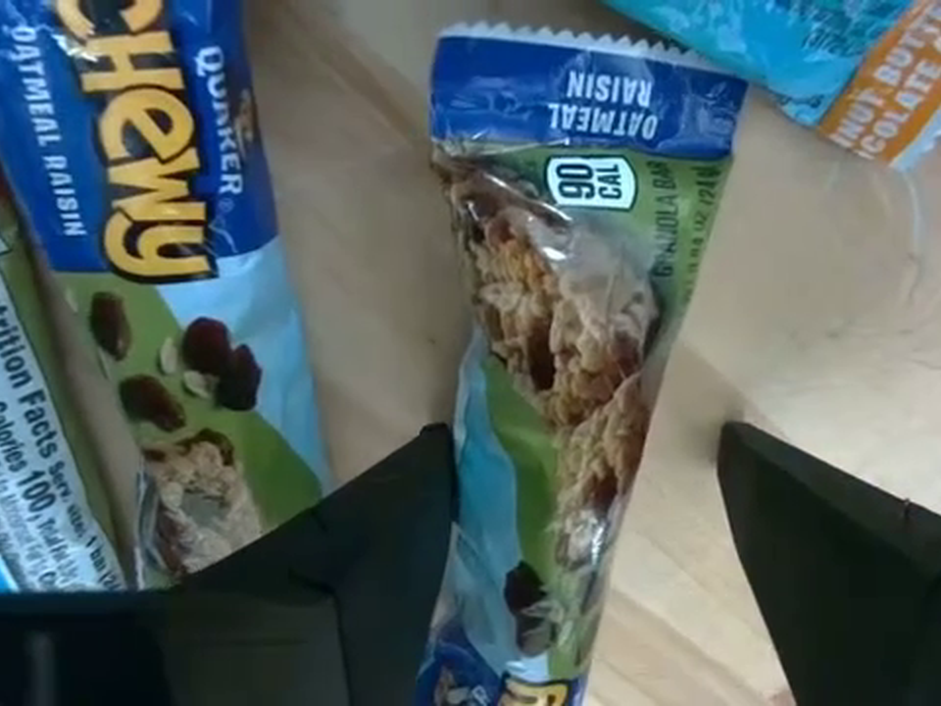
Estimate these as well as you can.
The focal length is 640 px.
**Seen from the wrist camera, if the gripper carried a box over to the Chewy bar at pixel [155, 295], which way would the gripper move, left or right?**
left

**If a sheet were pulled sideways across the picture so it covered the oatmeal raisin bar at pixel [565, 373] before the Chewy bar at pixel [155, 295], which side would it come from, left or right?**
right

